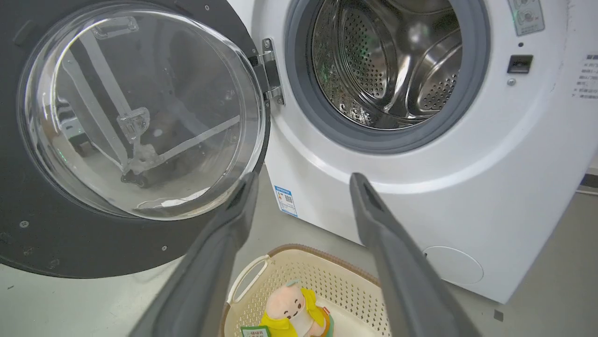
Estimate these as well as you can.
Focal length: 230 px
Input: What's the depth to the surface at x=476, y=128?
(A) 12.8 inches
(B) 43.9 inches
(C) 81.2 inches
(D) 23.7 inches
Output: (A)
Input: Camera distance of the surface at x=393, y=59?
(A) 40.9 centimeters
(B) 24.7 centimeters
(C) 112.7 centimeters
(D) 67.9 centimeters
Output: (D)
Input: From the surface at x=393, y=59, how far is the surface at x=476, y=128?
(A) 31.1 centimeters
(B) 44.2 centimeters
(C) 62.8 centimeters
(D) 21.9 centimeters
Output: (B)
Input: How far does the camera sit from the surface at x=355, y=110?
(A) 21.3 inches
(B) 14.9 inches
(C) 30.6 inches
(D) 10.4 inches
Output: (C)
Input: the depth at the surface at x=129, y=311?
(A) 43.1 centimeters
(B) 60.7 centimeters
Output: (B)
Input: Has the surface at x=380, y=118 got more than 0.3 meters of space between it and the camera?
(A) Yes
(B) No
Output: (A)
